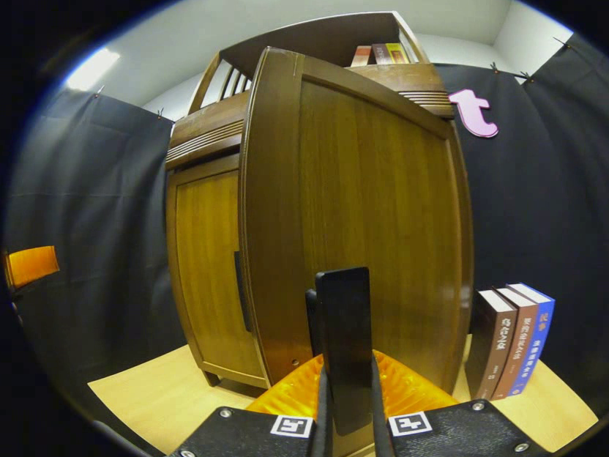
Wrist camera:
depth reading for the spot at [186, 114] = 528 millimetres
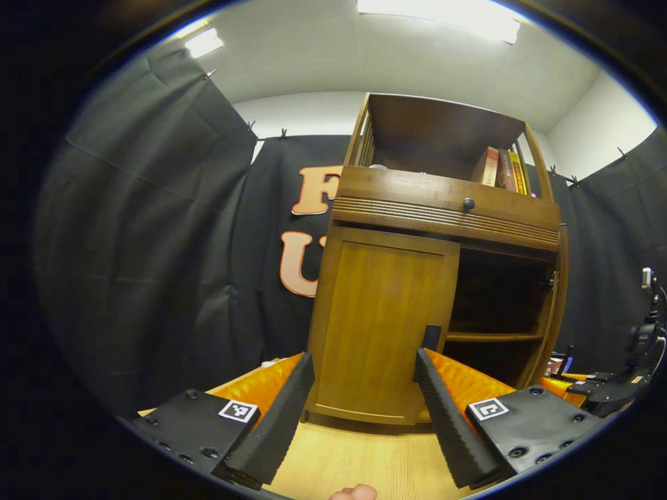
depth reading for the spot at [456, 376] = 93 millimetres
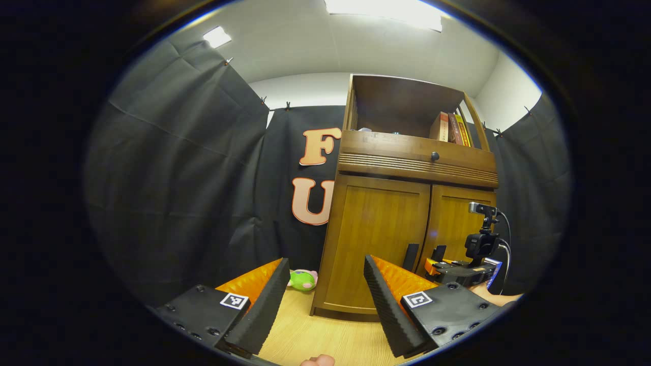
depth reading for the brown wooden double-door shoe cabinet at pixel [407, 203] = 432 millimetres
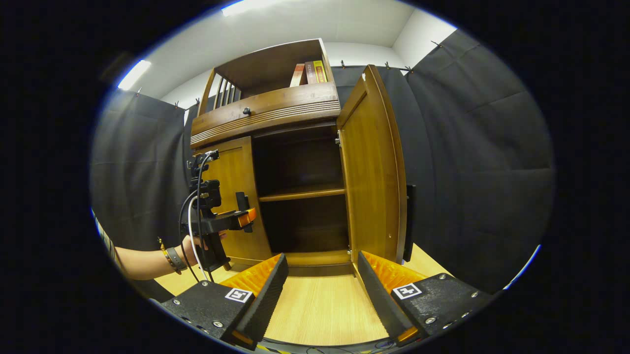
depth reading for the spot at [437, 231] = 893 millimetres
